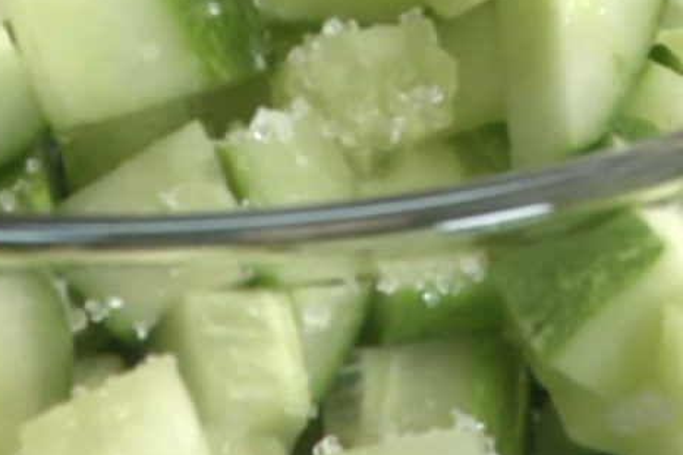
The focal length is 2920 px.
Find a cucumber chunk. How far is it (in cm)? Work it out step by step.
Pixel: (135, 28)
Edges: (21, 52), (249, 2)
Apparent size = sqrt((249 - 21)^2 + (52 - 2)^2) = 233 px
True size: about 1.9 cm
Distance = focal length * true size / apparent size = 2920 * 1.9 / 233 = 23.8 cm
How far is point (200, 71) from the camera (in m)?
0.241
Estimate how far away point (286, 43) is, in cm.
25.2
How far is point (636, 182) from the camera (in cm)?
20.6
